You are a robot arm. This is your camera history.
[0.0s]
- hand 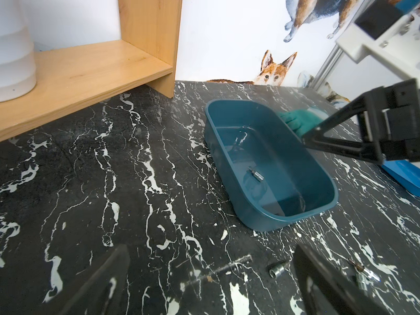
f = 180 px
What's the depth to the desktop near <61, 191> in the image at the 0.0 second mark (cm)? The camera is separated from the desktop near <61, 191> in the image at the 0.0 second mark by 23.3 cm.
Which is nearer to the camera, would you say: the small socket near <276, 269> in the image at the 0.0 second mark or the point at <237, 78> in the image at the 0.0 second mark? Measured from the camera, the closer of the small socket near <276, 269> in the image at the 0.0 second mark and the point at <237, 78> in the image at the 0.0 second mark is the small socket near <276, 269> in the image at the 0.0 second mark.
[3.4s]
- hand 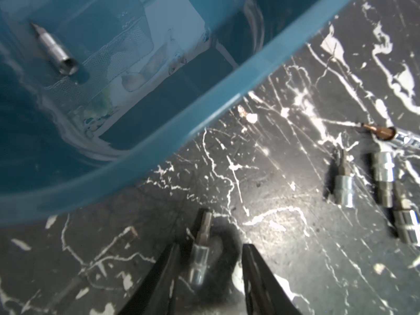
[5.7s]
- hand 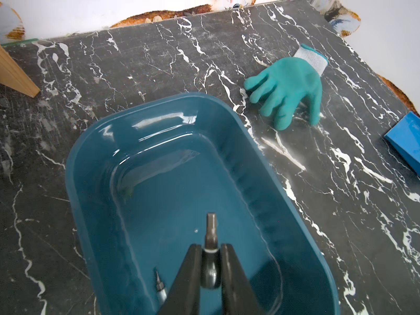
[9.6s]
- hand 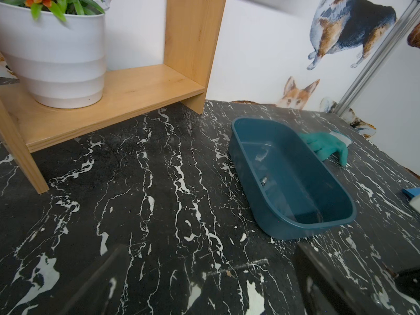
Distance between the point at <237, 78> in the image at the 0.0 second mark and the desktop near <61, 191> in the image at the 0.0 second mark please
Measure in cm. The point at <237, 78> in the image at the 0.0 second mark and the desktop near <61, 191> in the image at the 0.0 second mark are 55.2 cm apart.
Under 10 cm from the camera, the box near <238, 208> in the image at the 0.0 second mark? no
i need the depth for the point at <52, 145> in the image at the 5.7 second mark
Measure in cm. In camera coordinates, the point at <52, 145> in the image at the 5.7 second mark has a depth of 20.3 cm.
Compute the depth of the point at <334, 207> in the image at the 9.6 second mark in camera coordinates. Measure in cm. Relative to the camera, the point at <334, 207> in the image at the 9.6 second mark sits at a depth of 30.2 cm.
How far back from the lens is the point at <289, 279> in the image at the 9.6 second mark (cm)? Relative to the camera, the point at <289, 279> in the image at the 9.6 second mark sits at a depth of 24.1 cm.
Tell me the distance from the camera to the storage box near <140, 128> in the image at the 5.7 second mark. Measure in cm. The storage box near <140, 128> in the image at the 5.7 second mark lies at roughly 19.1 cm from the camera.
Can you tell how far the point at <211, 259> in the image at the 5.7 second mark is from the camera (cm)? From the lens, the point at <211, 259> in the image at the 5.7 second mark is about 8.2 cm away.
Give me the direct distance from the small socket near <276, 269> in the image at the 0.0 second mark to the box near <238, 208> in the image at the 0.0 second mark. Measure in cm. The vector from the small socket near <276, 269> in the image at the 0.0 second mark to the box near <238, 208> in the image at the 0.0 second mark has a length of 8.6 cm.
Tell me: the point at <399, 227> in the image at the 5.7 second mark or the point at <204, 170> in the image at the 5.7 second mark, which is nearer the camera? In the depth comparison of the point at <399, 227> in the image at the 5.7 second mark and the point at <204, 170> in the image at the 5.7 second mark, the closer one is the point at <204, 170> in the image at the 5.7 second mark.
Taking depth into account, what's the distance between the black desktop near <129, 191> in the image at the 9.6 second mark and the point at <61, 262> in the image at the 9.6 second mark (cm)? The vector from the black desktop near <129, 191> in the image at the 9.6 second mark to the point at <61, 262> in the image at the 9.6 second mark has a length of 10.6 cm.
